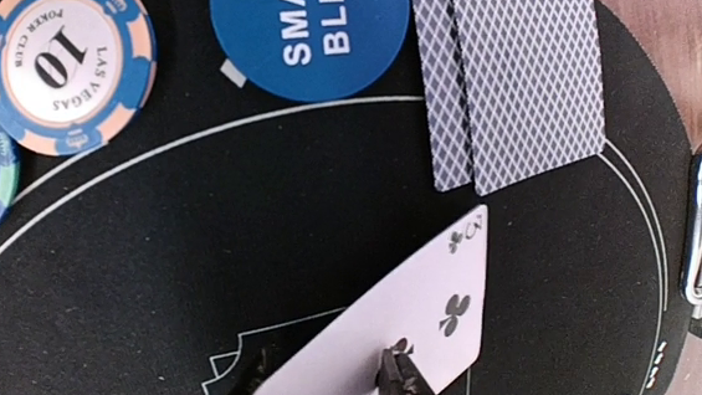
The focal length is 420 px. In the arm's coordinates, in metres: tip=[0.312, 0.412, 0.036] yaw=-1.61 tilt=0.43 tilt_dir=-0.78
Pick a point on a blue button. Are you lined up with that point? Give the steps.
Blue button: pixel (309, 1)
Going straight down, the gripper lands at: (332, 372)
Gap right in the image ~ 0.000 m
Gap up in the image ~ 0.087 m
Image right, in the arm's axes = (cos(yaw), sin(yaw)) = (cos(-1.61), sin(-1.61)) = (-0.039, -0.999)
Image up, in the arm's axes = (-sin(yaw), cos(yaw)) = (0.999, -0.039)
Move = gap right * image right + gap up * image up = 0.000 * (-0.039, -0.999) + 0.087 * (0.999, -0.039) = (0.087, -0.003) m
New position = tip + move = (0.312, 0.412) + (0.087, -0.003) = (0.399, 0.409) m
Distance to move = sqrt(0.087**2 + (-0.003)**2) = 0.087 m
Lined up (within 0.02 m)? 0.087 >= 0.02, so no
